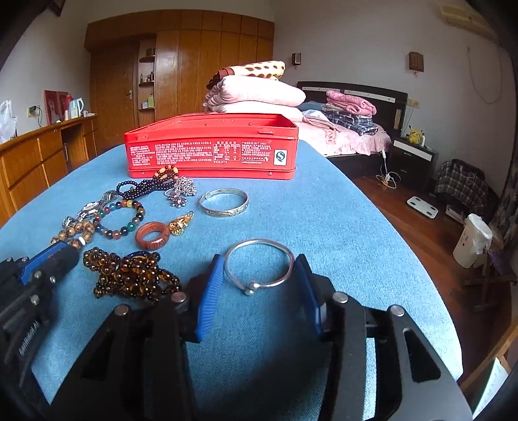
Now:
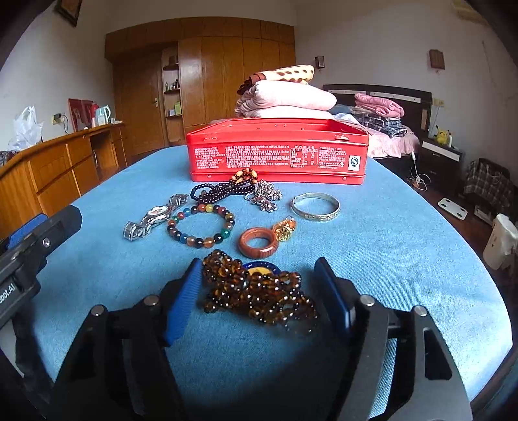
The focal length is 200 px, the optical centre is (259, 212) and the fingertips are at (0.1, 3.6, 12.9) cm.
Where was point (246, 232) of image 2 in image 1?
[143, 226]
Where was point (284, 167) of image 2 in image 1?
[207, 163]
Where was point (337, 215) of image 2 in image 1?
[242, 211]
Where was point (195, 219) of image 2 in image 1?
[117, 214]
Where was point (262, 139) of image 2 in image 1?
[187, 136]
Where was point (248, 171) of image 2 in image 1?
[170, 168]
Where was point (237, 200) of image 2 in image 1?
[157, 196]
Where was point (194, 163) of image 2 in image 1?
[130, 160]
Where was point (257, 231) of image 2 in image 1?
[153, 225]
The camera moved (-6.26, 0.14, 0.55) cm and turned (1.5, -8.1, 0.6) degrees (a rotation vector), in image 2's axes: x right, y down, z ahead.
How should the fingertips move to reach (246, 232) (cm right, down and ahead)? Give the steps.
In image 1: (143, 226)
Lens distortion: too large to triangulate
Estimated depth: about 14.7 cm
Right of the camera = (x - centre x) * depth / focal length = (246 - 259) * 14.7 / 200 = -1.0 cm
Down from the camera = (y - centre y) * depth / focal length = (232 - 212) * 14.7 / 200 = 1.5 cm
Offset = (right, down, depth) - fingertips = (-1.0, 1.5, 14.7) - (0.1, 3.6, 12.9) = (-1.1, -2.1, 1.8) cm
If I closed now, would that point be between the fingertips? no
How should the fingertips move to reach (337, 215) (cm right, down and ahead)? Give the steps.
In image 1: (242, 211)
Lens distortion: small
Corrected for the turn = (242, 211) rotated by (-1.5, 8.1, -0.6) degrees = (270, 216)
Parallax in x = 270 - 337 = -67 px
Pixels from centre = 270 - 259 = 11 px
Depth = (focal length * move right - pixels from centre * move ahead) / parallax = (200 * (-6.26) - 11 * 0.55) / (-67) = (-1252 - 6.05) / (-67) = -1258.05 / (-67) = 18.8 cm
Right of the camera: about 7.8 cm
Down from the camera: about 0.3 cm
Offset = (right, down, depth) - fingertips = (7.8, 0.3, 18.8) - (0.1, 3.6, 12.9) = (7.7, -3.3, 5.9) cm
If I closed now, would that point be between the fingertips? no
